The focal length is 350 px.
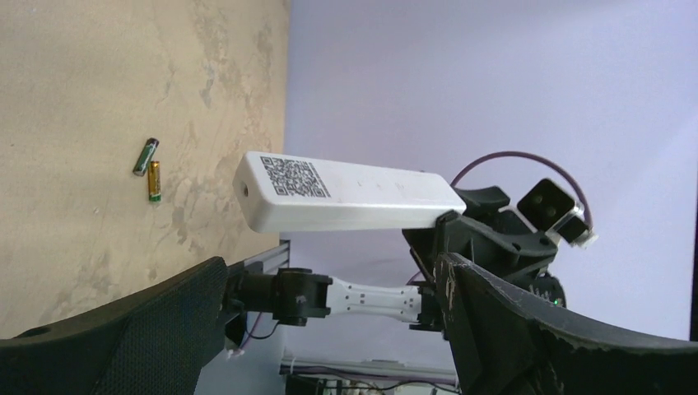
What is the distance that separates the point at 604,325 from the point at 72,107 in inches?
14.16

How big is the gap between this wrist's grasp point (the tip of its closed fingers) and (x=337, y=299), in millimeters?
442

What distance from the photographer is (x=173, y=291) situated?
102 mm

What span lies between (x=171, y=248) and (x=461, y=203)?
1.132ft

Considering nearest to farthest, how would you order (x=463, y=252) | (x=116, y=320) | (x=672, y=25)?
1. (x=116, y=320)
2. (x=463, y=252)
3. (x=672, y=25)

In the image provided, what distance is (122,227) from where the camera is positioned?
0.34 metres

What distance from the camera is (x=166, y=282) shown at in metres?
0.11

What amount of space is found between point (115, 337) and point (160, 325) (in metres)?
0.02

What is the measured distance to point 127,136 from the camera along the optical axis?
0.34 meters

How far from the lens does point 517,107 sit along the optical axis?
80.0 cm

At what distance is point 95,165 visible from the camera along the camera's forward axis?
30.2 centimetres

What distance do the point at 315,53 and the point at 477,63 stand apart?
0.39 meters

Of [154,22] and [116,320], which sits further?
[154,22]

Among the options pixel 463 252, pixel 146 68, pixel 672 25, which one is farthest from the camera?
pixel 672 25

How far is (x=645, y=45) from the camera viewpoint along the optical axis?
760 mm

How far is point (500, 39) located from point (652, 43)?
12.45 inches

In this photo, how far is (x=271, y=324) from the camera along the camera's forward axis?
76.7 centimetres

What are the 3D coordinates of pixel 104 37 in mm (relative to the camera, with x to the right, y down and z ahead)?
(-218, -142, 305)

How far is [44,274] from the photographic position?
263 millimetres

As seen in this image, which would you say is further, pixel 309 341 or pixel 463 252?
pixel 309 341

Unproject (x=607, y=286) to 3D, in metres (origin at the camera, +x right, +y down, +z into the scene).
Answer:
(0.567, 0.193, 0.785)

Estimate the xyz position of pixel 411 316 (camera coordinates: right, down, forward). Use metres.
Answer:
(0.098, 0.200, 0.609)

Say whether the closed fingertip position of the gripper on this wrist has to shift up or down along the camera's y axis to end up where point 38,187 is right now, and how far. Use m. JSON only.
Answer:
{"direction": "up", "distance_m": 0.034}

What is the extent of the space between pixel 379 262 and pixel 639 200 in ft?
1.94

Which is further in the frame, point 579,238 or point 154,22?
point 154,22

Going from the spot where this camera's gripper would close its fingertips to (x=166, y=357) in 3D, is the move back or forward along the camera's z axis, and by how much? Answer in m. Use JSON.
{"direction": "back", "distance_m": 0.050}

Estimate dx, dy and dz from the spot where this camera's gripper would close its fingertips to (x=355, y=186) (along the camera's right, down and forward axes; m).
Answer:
(0.009, -0.032, 0.037)
